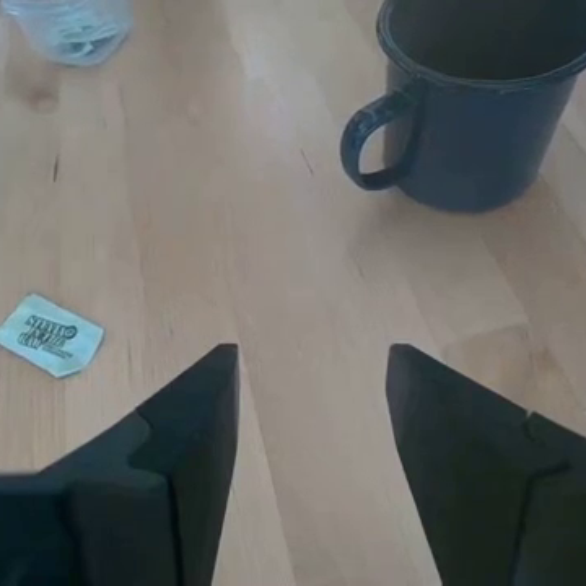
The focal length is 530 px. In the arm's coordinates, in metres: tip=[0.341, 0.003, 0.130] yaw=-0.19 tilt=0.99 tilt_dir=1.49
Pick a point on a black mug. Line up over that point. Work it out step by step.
Black mug: at (489, 57)
Where the gripper would land: (341, 527)
Error right in the image: about 0.103 m
Error up in the image: about 0.233 m
Image right, in the arm's axes = (cos(yaw), sin(yaw)) = (cos(-0.19), sin(-0.19)) = (0.982, -0.189)
Image up, in the arm's axes = (-sin(yaw), cos(yaw)) = (0.189, 0.982)
Move = error right * image right + error up * image up = 0.103 * (0.982, -0.189) + 0.233 * (0.189, 0.982) = (0.145, 0.209) m
New position = tip + move = (0.341, 0.003) + (0.145, 0.209) = (0.486, 0.212) m
Distance to move = sqrt(0.145^2 + 0.209^2) = 0.254 m
Lined up before the move (within 0.02 m)? 0.254 >= 0.02, so no
